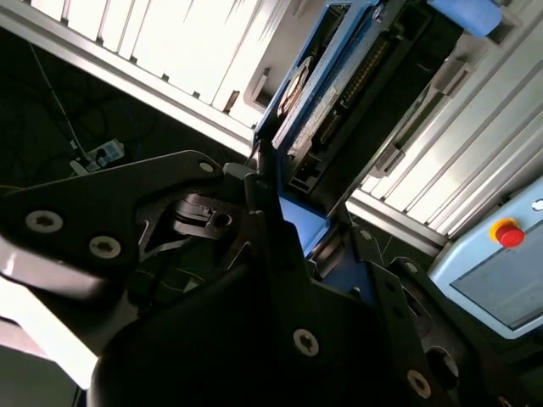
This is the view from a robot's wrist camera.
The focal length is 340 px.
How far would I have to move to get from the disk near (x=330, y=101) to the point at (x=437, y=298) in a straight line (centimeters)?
7.8 centimeters.
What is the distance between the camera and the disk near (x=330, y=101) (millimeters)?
124 millimeters.
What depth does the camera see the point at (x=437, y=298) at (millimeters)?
110 millimeters.
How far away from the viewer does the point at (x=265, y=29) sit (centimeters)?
36.0 centimeters.
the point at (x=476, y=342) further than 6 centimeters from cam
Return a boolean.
True
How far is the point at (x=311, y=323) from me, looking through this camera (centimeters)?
7.1 centimeters.
